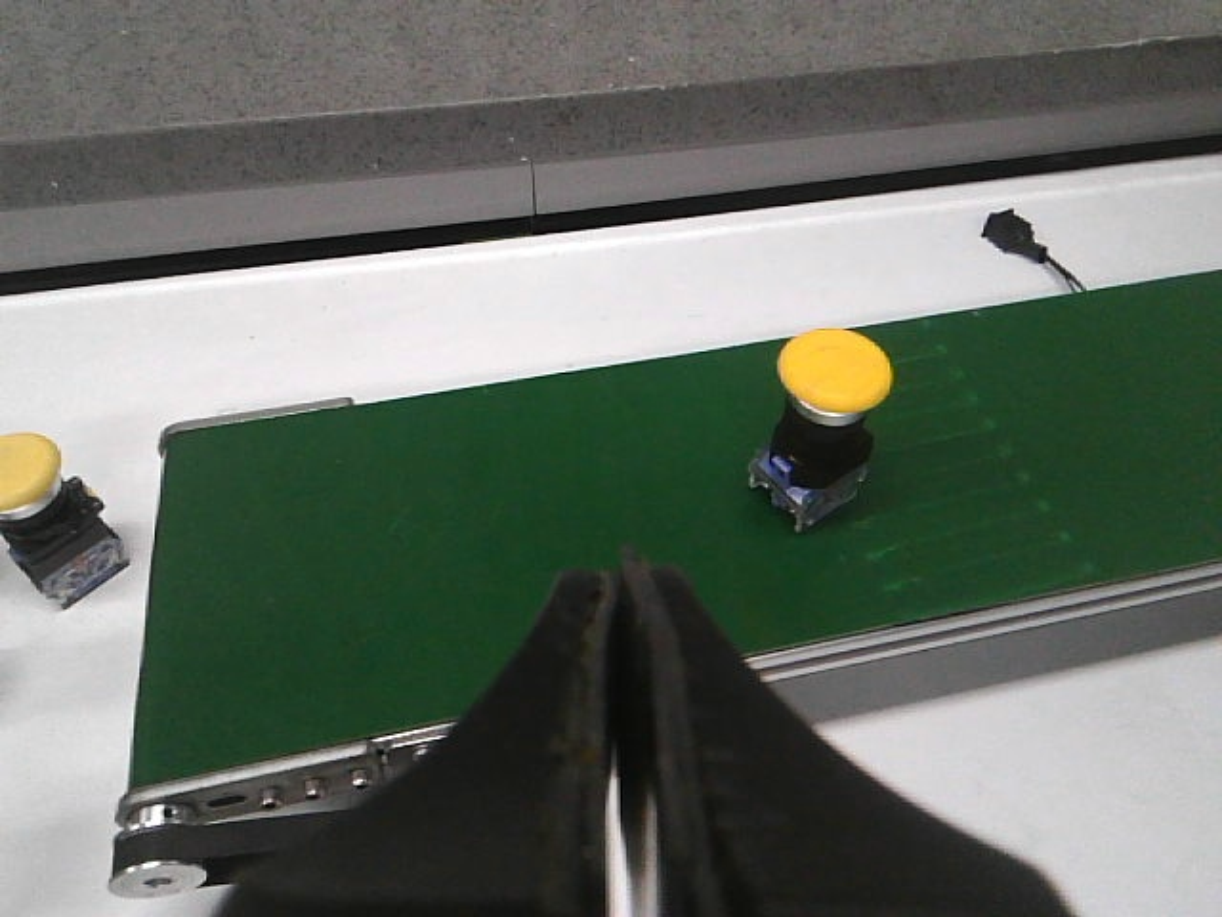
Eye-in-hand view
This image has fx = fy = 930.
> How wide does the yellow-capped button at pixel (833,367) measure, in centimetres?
~3.7 centimetres
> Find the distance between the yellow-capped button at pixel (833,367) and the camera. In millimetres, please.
~315 millimetres
